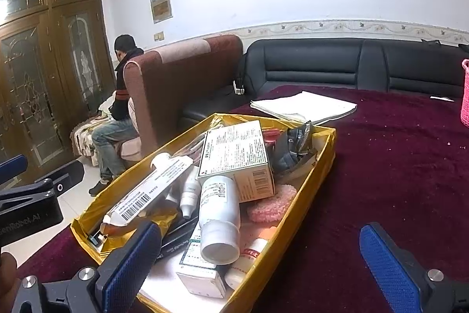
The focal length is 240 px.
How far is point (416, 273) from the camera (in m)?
0.062
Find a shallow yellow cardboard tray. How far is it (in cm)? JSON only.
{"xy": [323, 153], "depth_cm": 29.2}
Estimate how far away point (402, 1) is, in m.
1.164
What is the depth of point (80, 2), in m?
1.976
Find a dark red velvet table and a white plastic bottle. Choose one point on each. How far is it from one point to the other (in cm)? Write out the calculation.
Dark red velvet table: pixel (420, 188), depth: about 26.2 cm
White plastic bottle: pixel (219, 214), depth: about 18.0 cm
Difference across the image: about 24.2 cm
Depth difference = 26.2 - 18.0 = 8.2 cm
Total distance = sqrt(difference across the image^2 + depth difference^2) = sqrt(24.2^2 + 8.2^2) = 25.6 cm
